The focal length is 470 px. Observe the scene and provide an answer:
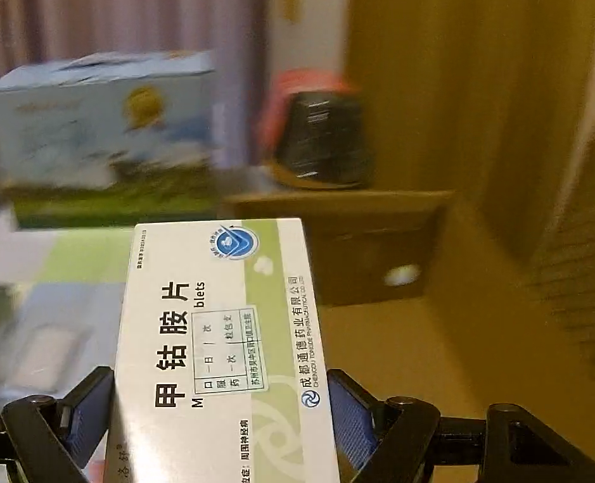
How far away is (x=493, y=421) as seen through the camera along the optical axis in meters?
0.083

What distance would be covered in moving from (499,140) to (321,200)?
1.762ft

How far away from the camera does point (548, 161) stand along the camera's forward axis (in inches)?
33.14

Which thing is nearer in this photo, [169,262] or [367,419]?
[367,419]

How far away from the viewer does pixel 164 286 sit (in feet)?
0.511

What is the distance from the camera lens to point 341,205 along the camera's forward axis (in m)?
0.420

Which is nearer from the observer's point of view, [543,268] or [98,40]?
[543,268]

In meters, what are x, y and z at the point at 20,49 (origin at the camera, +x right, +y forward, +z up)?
(-0.833, 1.209, 0.619)

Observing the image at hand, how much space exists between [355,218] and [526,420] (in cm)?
35.1

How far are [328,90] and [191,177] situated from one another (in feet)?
0.631

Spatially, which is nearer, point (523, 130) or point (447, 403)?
point (447, 403)

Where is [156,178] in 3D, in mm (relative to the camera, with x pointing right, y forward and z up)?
(-167, 548, 77)

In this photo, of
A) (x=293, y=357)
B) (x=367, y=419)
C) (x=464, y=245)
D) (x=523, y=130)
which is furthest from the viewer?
(x=523, y=130)

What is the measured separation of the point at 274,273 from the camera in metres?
0.164

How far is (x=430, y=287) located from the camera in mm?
488

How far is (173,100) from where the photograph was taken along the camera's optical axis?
497mm

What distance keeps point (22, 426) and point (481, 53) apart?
80.0 centimetres

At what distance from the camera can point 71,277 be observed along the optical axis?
0.489 m

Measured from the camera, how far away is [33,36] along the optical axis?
121.5cm

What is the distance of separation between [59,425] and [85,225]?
52.8cm

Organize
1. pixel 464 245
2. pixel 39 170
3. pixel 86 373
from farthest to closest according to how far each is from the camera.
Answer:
pixel 39 170, pixel 464 245, pixel 86 373

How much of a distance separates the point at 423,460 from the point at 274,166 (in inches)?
19.45

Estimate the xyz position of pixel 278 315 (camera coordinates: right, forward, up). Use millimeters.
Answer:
(-6, 152, -24)
